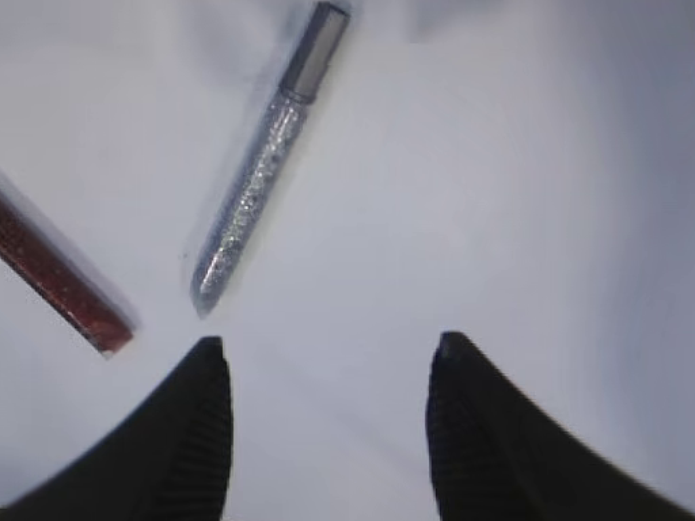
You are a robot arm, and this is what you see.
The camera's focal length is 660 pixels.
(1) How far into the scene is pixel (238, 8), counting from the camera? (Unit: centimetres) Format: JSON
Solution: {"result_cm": 22.4}
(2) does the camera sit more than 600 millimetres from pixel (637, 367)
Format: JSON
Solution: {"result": false}
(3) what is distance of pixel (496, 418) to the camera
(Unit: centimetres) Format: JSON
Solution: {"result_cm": 9.0}
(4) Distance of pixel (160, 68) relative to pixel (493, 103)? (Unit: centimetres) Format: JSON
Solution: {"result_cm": 11.9}
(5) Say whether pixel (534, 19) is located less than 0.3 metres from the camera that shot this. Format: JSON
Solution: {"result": true}
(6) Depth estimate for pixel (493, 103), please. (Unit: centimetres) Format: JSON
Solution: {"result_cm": 22.8}
